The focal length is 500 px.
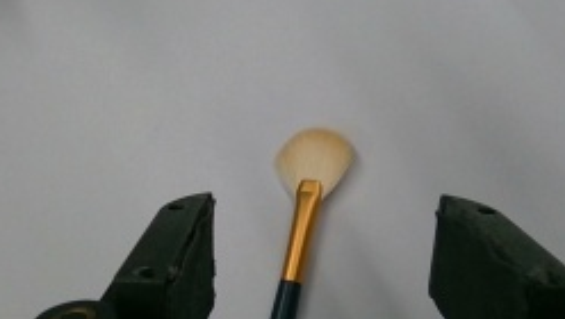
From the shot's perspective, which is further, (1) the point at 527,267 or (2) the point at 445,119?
(2) the point at 445,119

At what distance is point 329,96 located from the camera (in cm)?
19.1

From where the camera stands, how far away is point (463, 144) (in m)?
0.177

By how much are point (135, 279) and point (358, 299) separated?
0.348ft

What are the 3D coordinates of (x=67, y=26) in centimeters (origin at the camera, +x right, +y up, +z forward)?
(-9.6, 5.9, 22.2)

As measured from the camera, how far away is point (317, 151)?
0.175 meters

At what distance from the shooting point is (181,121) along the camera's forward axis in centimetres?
19.5

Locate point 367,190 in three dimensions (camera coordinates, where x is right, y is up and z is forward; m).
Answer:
(0.030, -0.011, 0.174)

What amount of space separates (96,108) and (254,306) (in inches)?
4.11

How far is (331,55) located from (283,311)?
0.328 ft

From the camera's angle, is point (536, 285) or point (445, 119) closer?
point (536, 285)

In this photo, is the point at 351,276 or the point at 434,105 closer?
the point at 351,276

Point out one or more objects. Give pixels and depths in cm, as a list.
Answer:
- brush (290, 263): 16.1 cm

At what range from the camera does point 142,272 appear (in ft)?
0.235

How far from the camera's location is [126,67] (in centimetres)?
20.9

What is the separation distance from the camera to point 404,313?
156 mm

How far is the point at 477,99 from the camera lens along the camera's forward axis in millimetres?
183

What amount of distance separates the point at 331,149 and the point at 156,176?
0.067m
